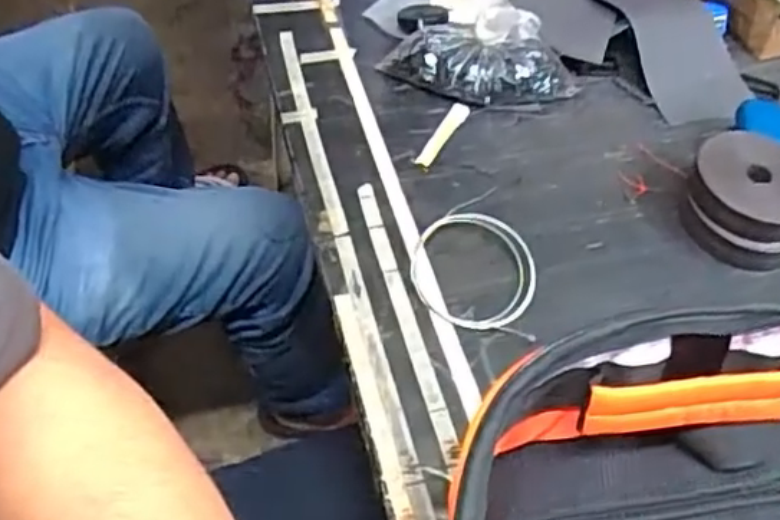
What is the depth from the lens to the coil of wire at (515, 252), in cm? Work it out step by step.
Edge pixels: (408, 270), (536, 270)
Physical size parallel to the image plane: about 9.8 cm
Apparent size = 536 - 408 = 128 px
Focal length: about 800 px
Depth = focal length * physical size / apparent size = 800 * 9.8 / 128 = 61.3 cm
